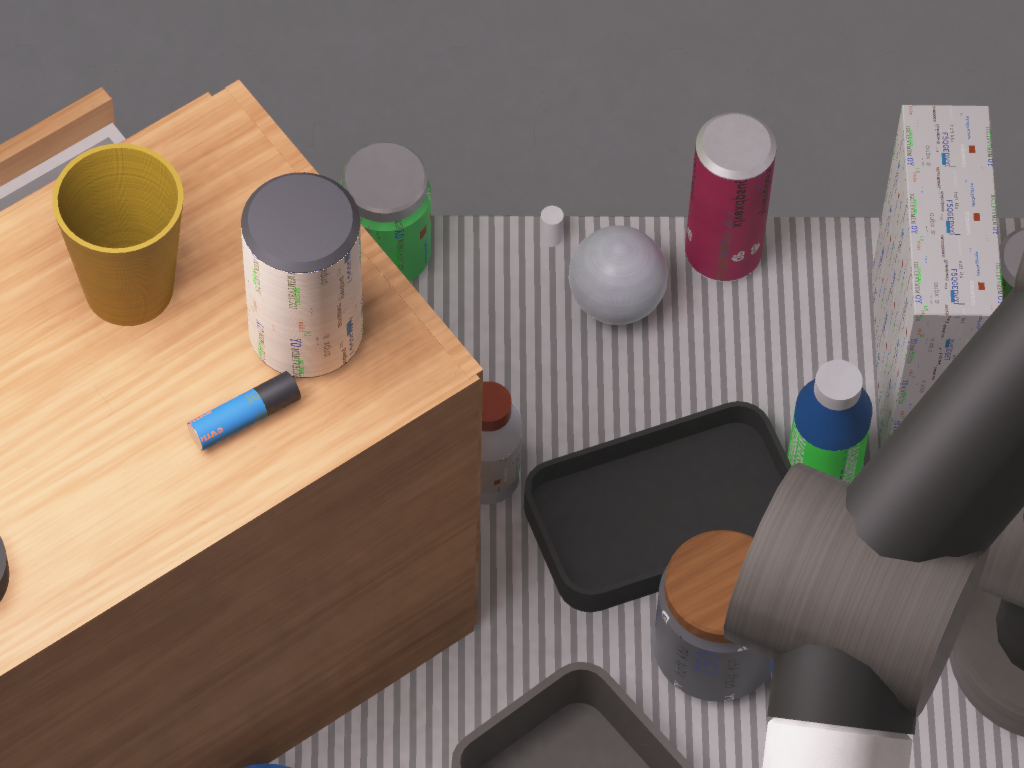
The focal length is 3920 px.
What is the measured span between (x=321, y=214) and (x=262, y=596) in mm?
255

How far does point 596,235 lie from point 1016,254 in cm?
28.4

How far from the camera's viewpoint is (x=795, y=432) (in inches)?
99.92

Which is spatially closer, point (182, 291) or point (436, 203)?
point (182, 291)

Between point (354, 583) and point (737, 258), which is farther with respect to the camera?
point (737, 258)

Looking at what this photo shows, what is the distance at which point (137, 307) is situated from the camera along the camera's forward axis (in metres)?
2.25

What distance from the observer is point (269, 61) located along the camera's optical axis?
3556mm

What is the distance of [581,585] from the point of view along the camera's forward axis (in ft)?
8.36

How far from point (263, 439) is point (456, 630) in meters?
0.33

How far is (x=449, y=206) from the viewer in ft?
11.42

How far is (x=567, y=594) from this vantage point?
253.3 cm

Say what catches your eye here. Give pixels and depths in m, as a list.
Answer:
- cup (121, 229): 2.274 m
- box (933, 252): 2.446 m

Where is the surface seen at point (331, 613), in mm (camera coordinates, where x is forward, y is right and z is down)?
(2371, -109, 139)

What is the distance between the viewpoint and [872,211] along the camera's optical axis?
3485 mm

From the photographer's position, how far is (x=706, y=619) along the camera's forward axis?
2.43 meters

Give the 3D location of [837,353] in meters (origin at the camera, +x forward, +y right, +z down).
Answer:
(2.644, 0.220, -0.021)

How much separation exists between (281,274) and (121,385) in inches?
5.83

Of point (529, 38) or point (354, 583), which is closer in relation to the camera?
point (354, 583)
